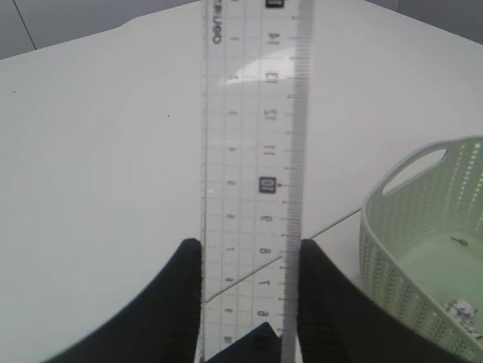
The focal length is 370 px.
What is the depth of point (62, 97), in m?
0.54
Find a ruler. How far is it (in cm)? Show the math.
Position in the image: (257, 39)
Edge pixels: (202, 180), (303, 181)
Size in the image = sqrt((303 - 202)**2 + (181 - 180)**2) = 101 px
True size ~ 3.1 cm
Depth = focal length * true size / size in the image = 370 * 3.1 / 101 = 11.4 cm
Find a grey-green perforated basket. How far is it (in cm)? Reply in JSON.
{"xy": [421, 256], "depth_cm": 31.1}
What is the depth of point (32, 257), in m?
0.33
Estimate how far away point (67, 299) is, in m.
0.30
